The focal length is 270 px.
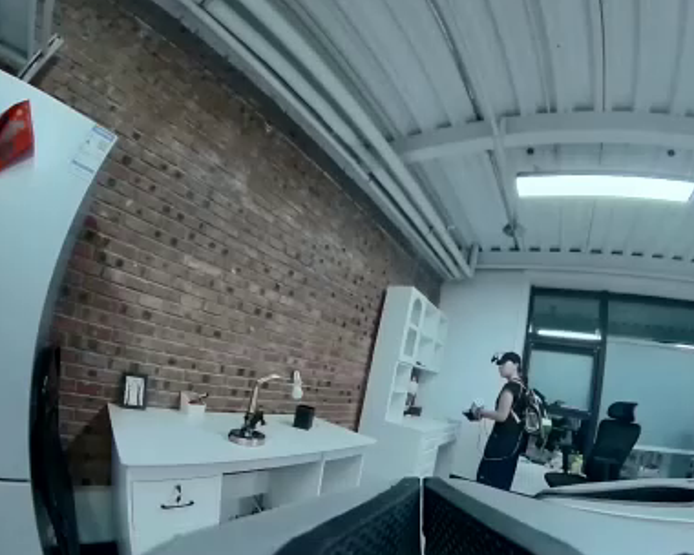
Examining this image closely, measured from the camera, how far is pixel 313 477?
1.125m

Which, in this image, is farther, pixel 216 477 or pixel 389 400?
pixel 389 400

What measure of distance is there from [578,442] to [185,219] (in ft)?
12.546

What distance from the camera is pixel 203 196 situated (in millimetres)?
1393

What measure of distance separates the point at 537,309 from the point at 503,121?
2345 mm

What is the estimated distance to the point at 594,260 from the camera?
7.866 feet

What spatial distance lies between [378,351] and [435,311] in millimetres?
816

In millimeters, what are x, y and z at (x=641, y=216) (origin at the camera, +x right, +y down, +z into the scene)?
(2574, -756, 1672)

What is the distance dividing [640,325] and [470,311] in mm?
2153

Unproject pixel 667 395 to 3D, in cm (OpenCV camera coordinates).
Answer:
(347.3, 110.2, 154.9)

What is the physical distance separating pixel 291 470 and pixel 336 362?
922mm

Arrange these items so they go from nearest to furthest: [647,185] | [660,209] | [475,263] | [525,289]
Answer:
[647,185]
[660,209]
[525,289]
[475,263]

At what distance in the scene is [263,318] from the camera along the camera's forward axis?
5.332ft

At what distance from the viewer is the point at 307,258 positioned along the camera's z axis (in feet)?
6.212

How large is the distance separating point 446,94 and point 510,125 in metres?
0.456

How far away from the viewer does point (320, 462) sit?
112.3cm

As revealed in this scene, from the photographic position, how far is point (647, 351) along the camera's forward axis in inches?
74.57

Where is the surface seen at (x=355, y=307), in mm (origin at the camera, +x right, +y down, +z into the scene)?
(62, 239, 2241)

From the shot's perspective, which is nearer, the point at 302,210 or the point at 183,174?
the point at 183,174

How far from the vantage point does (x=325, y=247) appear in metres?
2.018

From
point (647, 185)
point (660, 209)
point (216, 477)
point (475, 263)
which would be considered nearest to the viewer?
point (216, 477)

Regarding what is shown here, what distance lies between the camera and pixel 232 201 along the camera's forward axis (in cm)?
151.3

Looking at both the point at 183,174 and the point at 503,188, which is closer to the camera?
the point at 183,174
